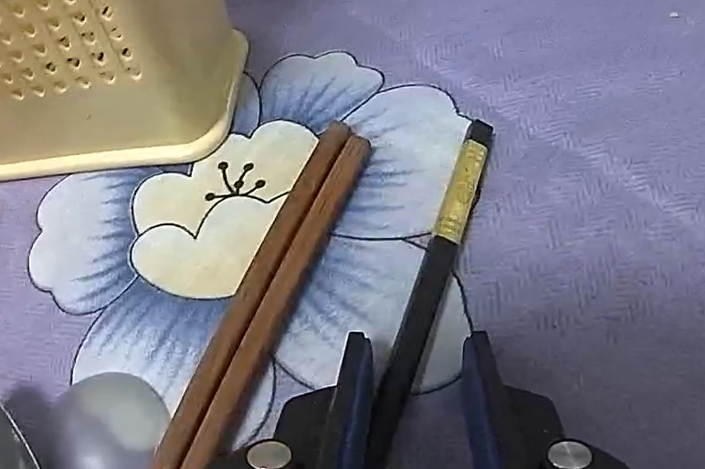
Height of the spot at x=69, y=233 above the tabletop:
0 centimeters
